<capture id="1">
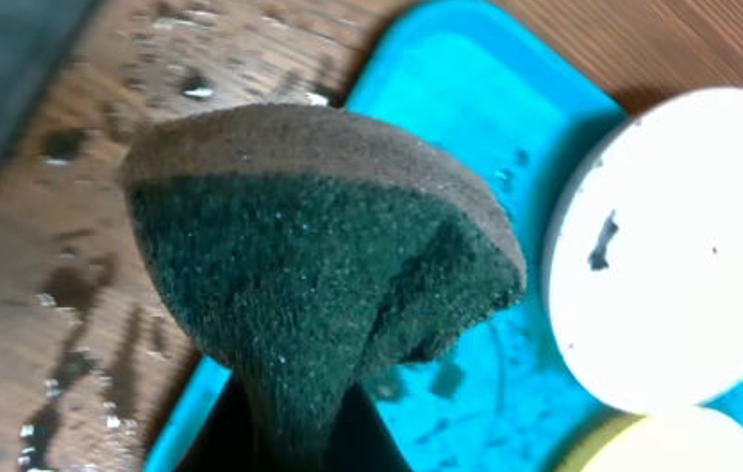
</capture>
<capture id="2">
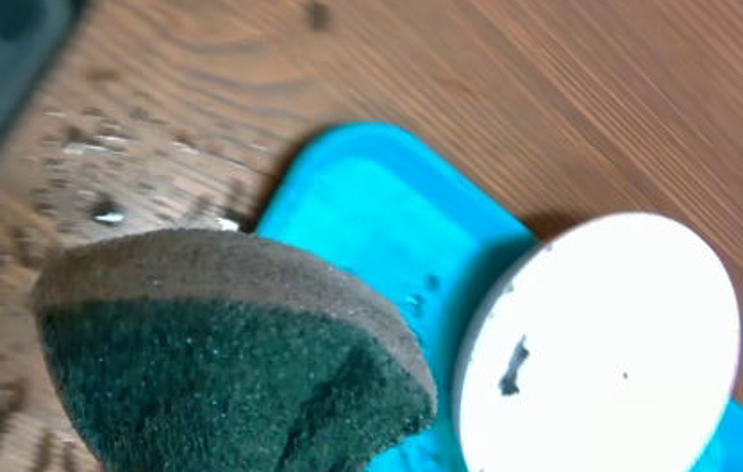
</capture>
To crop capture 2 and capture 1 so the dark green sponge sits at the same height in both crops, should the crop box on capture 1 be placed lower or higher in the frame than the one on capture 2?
higher
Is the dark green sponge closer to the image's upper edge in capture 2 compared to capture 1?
no
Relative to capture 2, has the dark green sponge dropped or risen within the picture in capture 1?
risen
